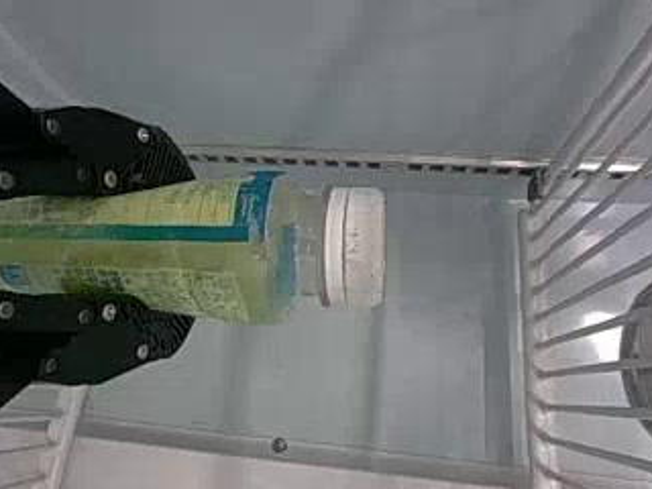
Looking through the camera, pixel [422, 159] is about 28cm away.
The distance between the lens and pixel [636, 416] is 15cm.
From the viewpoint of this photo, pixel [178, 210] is 14cm away.
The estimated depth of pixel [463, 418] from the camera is 28cm.
